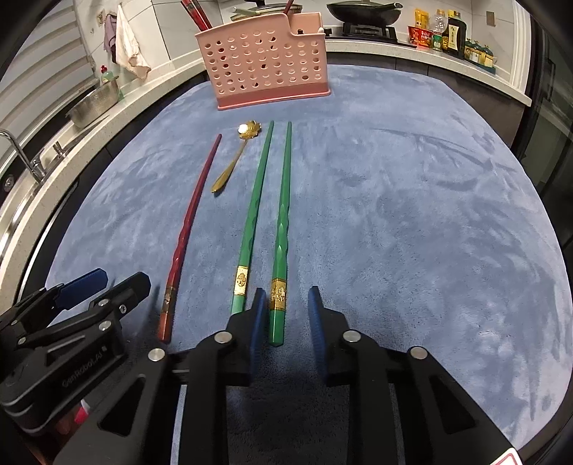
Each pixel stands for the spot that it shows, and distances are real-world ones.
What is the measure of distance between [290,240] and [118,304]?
12.0 cm

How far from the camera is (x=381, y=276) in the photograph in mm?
128

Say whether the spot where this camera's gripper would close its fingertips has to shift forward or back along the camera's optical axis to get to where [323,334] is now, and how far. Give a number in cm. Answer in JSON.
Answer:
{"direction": "back", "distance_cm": 4.9}

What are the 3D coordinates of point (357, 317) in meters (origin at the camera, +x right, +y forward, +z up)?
(0.040, 0.117, -0.044)

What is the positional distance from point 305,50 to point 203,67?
0.62 metres

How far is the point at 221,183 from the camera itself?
0.631 feet

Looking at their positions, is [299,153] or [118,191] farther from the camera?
[118,191]

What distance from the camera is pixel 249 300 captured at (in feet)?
0.43

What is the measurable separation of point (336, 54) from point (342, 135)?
58.1 cm

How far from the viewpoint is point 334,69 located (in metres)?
0.38

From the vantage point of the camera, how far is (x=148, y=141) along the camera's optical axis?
31.3cm

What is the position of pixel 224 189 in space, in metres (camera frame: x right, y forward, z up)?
(-0.059, 0.194, 0.047)

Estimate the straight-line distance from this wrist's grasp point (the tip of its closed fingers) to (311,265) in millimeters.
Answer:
27

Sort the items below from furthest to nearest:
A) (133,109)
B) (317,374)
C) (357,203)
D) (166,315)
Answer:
(133,109) > (357,203) > (166,315) > (317,374)

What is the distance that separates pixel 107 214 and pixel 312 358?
0.934ft

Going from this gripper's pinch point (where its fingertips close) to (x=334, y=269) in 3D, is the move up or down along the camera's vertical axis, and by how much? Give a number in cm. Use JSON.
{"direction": "up", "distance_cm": 1.9}

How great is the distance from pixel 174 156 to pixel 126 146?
0.21 metres

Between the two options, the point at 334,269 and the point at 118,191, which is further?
the point at 118,191

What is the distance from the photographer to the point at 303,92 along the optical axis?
0.28m

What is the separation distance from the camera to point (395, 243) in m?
0.14

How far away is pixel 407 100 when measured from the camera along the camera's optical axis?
26.5 centimetres

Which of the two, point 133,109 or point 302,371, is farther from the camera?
point 133,109

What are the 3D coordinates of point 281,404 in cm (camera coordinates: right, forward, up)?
(-0.3, 9.6, -8.8)

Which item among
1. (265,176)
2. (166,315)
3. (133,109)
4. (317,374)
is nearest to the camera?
(317,374)

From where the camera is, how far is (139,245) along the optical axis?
175 millimetres

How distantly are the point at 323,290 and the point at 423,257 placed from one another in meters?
0.07

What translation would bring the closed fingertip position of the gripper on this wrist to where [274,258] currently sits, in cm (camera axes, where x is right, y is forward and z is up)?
(-1.0, 1.6, 2.5)
